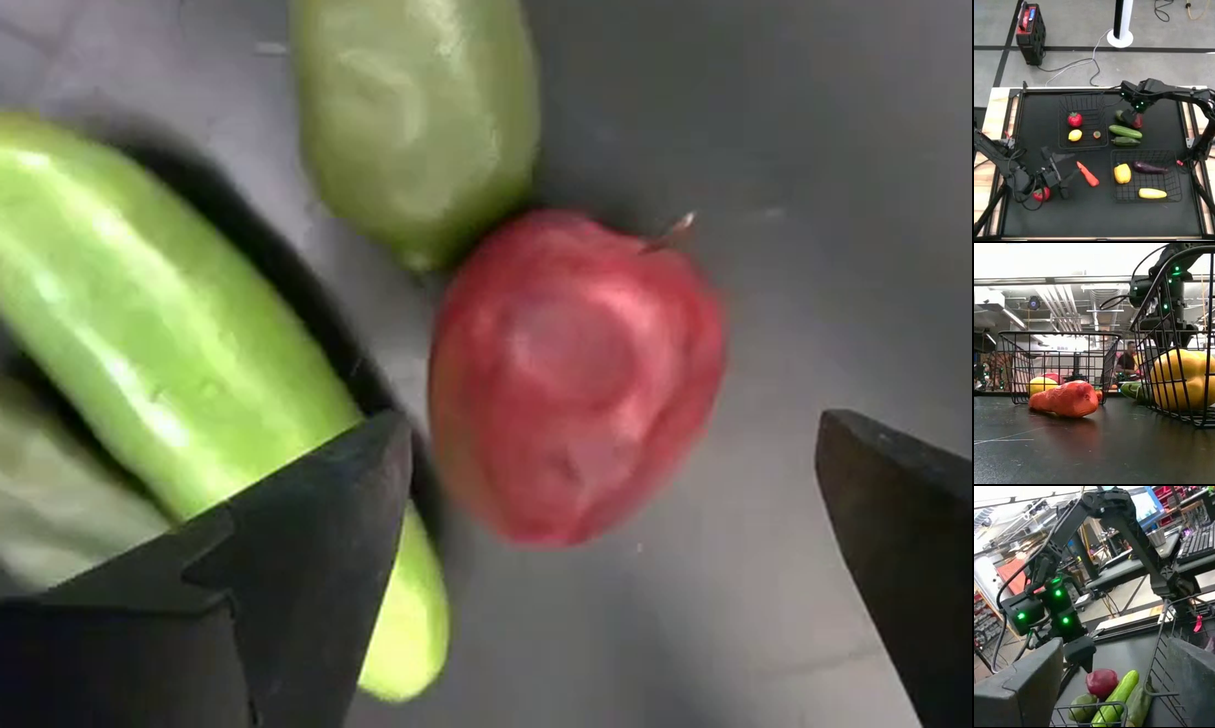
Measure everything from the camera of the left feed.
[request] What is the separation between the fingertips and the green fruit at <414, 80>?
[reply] 8.9 centimetres.
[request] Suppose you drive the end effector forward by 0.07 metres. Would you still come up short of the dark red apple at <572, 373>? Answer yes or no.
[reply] no
